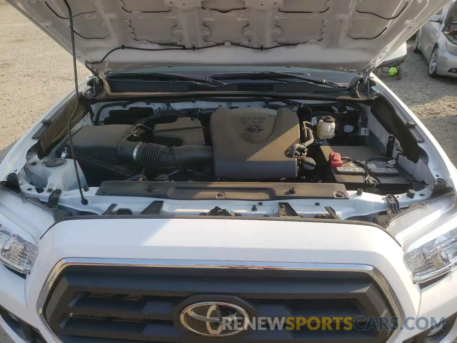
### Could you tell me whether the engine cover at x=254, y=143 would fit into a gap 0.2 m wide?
No.

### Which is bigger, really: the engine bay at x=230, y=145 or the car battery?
The engine bay.

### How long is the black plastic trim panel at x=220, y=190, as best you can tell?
0.84 m.

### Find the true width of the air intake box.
0.26 m.

